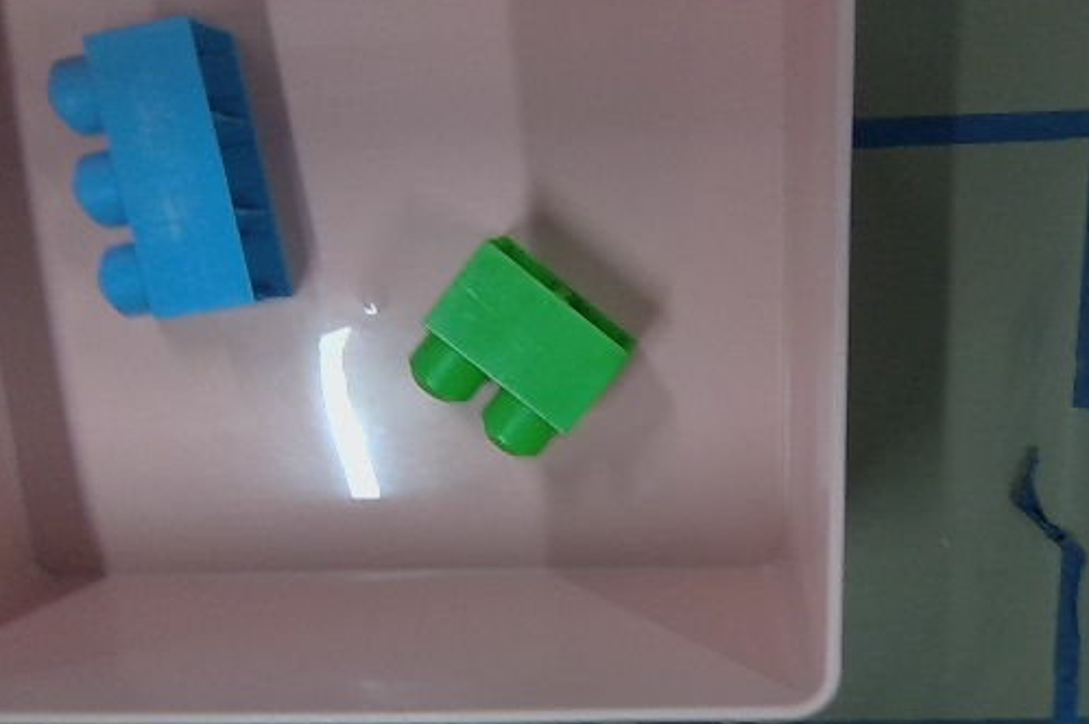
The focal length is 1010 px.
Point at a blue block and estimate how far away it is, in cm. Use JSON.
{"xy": [177, 162], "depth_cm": 33.7}
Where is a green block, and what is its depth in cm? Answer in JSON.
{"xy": [524, 347], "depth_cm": 34.7}
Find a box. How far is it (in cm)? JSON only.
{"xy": [834, 356], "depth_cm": 27.9}
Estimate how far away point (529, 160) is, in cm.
36.5
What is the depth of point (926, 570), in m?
0.399
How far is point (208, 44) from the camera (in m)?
0.337
